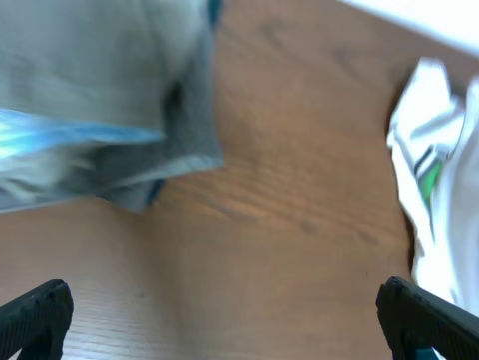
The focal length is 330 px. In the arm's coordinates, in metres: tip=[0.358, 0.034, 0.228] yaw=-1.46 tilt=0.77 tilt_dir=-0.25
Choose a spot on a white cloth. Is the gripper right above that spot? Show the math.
White cloth: pixel (455, 144)
Where the gripper would land: (144, 272)
Error right in the image ~ 0.365 m
Error up in the image ~ 0.156 m
Image right, in the arm's axes = (cos(yaw), sin(yaw)) = (cos(-1.46), sin(-1.46)) = (0.111, -0.994)
Image up, in the arm's axes = (-sin(yaw), cos(yaw)) = (0.994, 0.111)
Move = error right * image right + error up * image up = 0.365 * (0.111, -0.994) + 0.156 * (0.994, 0.111) = (0.196, -0.345) m
New position = tip + move = (0.358, 0.034) + (0.196, -0.345) = (0.554, -0.311) m
Distance to move = sqrt(0.196**2 + (-0.345)**2) = 0.397 m
Lined up (within 0.02 m)? 0.397 >= 0.02, so no
